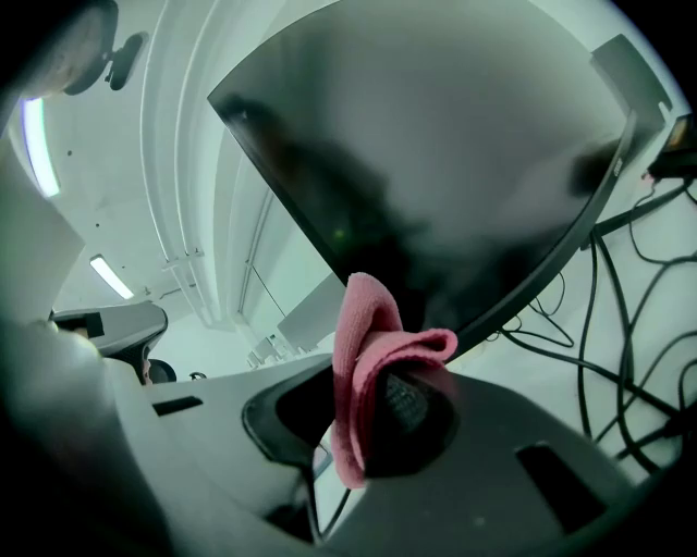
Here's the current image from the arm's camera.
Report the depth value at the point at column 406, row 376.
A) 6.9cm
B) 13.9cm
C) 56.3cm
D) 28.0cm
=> A) 6.9cm
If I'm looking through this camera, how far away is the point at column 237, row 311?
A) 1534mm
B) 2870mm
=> B) 2870mm
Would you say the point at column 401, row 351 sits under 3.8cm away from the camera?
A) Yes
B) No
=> B) No
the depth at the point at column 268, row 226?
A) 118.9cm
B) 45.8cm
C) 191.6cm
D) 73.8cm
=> A) 118.9cm
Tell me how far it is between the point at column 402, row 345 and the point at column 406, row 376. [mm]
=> 16mm
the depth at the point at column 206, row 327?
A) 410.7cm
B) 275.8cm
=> B) 275.8cm
